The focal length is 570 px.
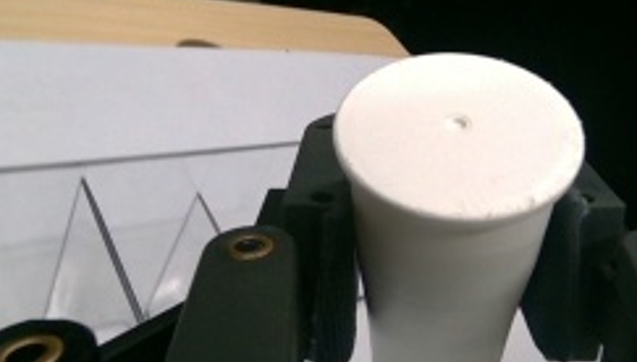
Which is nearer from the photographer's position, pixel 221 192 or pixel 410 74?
pixel 410 74

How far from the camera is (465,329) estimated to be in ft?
0.293

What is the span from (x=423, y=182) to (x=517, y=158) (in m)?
0.014

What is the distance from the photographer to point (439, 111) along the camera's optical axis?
0.083 metres

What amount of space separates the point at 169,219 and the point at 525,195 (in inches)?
6.39

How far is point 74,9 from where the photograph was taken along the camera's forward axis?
41.7 centimetres

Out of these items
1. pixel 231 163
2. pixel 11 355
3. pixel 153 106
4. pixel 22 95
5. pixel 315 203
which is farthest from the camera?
pixel 153 106

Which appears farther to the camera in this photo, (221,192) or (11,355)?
(221,192)

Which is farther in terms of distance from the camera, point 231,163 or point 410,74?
point 231,163

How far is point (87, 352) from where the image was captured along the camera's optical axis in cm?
6.5

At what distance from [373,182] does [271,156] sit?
140mm

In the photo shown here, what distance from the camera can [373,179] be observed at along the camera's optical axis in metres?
0.076

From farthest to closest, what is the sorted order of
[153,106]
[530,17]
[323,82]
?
1. [530,17]
2. [323,82]
3. [153,106]

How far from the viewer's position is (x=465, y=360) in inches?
3.78

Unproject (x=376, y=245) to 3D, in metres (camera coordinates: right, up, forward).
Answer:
(0.009, -0.009, 0.083)

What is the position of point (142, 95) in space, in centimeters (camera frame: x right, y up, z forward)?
(-10.4, 5.1, 35.4)

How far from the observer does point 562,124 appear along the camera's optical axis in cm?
7.9

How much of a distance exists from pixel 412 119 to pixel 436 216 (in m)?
0.018

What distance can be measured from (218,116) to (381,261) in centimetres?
29.7

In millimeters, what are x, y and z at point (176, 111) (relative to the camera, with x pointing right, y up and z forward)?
(-84, 42, 356)

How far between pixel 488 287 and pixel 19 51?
1.086 ft

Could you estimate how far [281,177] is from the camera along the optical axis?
0.224 meters

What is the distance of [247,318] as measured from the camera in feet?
0.210
